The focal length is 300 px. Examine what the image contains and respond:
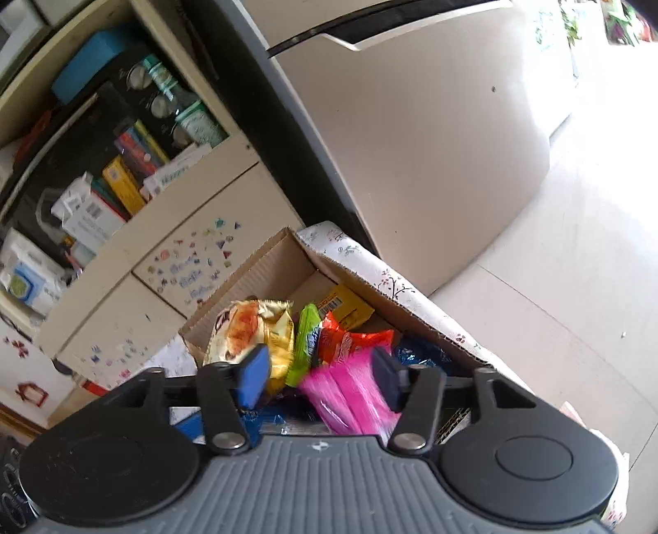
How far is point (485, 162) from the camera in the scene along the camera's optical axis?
0.493m

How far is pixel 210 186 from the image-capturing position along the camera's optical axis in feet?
1.380

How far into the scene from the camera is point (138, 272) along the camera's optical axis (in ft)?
1.409

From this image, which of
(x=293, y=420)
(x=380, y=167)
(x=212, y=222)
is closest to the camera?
(x=293, y=420)

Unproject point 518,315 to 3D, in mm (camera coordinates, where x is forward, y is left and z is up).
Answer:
(522, -404, -71)

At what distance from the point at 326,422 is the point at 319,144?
323mm

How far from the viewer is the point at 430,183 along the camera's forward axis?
462 mm

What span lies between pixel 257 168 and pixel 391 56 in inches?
10.21

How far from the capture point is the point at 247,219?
1.559ft

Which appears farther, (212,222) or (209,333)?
(212,222)

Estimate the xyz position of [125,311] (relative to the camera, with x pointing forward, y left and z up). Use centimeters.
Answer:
(45.0, 33.3, -5.4)

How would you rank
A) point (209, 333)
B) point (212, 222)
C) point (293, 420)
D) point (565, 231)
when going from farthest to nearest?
1. point (565, 231)
2. point (212, 222)
3. point (209, 333)
4. point (293, 420)

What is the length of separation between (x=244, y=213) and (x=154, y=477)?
1.503 feet

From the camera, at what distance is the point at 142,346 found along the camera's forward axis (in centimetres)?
49.6

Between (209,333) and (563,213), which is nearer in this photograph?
(209,333)

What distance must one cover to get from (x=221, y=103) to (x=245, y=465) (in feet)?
1.501

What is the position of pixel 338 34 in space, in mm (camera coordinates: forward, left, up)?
(280, -24, 298)

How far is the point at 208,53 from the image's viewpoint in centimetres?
43.1

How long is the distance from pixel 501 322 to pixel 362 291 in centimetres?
39.7

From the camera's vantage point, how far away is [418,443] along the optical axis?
55mm

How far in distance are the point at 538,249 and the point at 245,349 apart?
26.32 inches

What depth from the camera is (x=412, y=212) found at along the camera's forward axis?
18.96 inches

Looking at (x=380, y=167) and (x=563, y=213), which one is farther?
(x=563, y=213)
